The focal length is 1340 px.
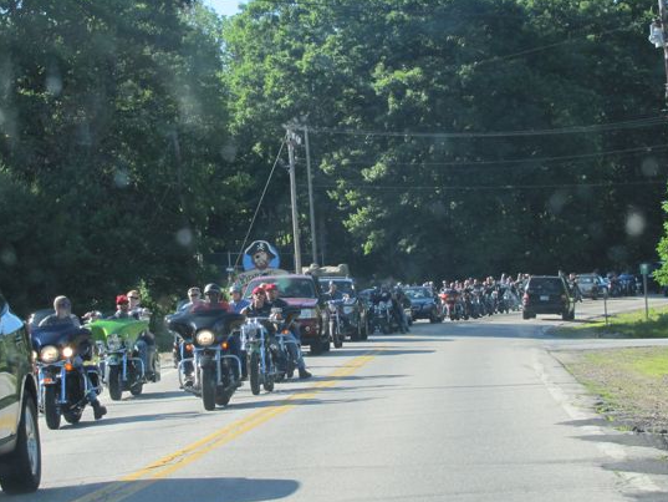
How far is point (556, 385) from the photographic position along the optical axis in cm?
2167

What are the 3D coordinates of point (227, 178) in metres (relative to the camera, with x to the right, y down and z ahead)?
(-5.01, -3.38, 62.75)

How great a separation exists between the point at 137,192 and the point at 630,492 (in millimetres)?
44611

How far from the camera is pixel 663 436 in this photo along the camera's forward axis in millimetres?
14054

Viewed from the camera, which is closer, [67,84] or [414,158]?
[67,84]

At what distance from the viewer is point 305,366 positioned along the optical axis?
2700cm

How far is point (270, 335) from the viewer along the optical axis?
74.1 feet

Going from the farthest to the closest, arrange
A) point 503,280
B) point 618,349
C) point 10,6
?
point 503,280, point 10,6, point 618,349

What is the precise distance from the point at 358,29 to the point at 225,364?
58321mm

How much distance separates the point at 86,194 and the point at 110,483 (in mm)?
38456

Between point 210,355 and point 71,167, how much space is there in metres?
31.3

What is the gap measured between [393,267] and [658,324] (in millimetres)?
35539

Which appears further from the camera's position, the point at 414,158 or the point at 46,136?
the point at 414,158

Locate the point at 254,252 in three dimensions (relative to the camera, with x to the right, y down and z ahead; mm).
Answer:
(-2910, 45, 48939)

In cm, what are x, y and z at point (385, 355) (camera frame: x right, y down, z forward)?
(123, 252, 3234)

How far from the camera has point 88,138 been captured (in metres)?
51.3

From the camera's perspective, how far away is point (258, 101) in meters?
77.2

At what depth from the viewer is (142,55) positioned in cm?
5225

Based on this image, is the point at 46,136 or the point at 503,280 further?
the point at 503,280

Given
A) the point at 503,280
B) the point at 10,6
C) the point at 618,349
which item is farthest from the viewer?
the point at 503,280

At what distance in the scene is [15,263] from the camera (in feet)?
137

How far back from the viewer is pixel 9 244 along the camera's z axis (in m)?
41.5

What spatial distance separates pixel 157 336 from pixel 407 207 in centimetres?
3127
